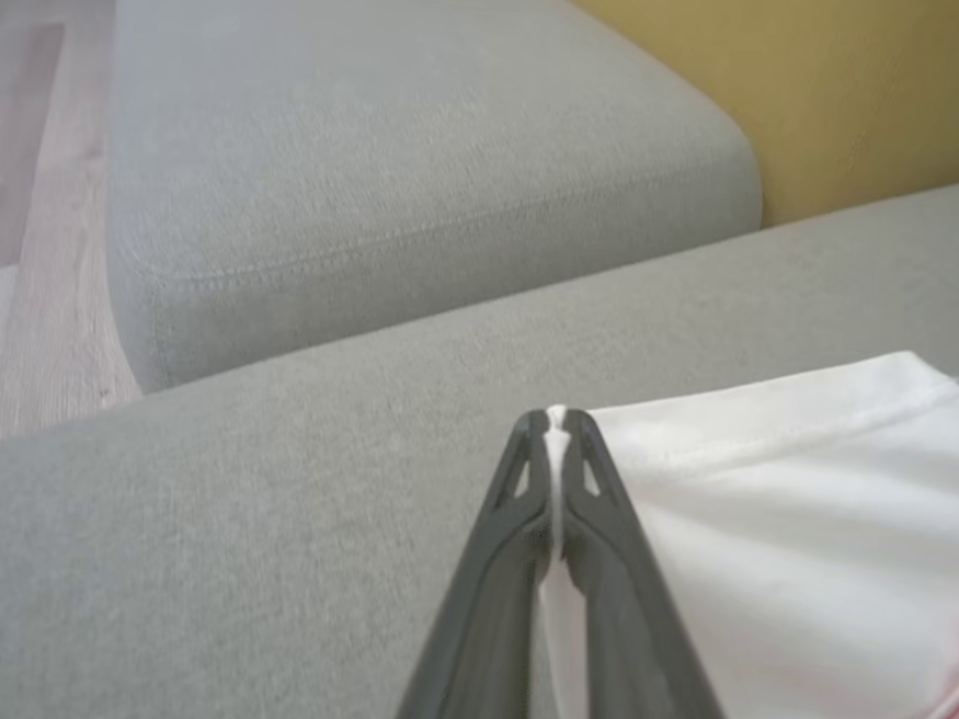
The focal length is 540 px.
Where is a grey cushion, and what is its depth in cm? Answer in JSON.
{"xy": [404, 147], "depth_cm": 39.9}
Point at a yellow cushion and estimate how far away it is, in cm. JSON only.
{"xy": [882, 65], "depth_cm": 44.2}
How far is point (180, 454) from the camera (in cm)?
21.2
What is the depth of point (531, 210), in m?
0.407
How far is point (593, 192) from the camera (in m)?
0.426
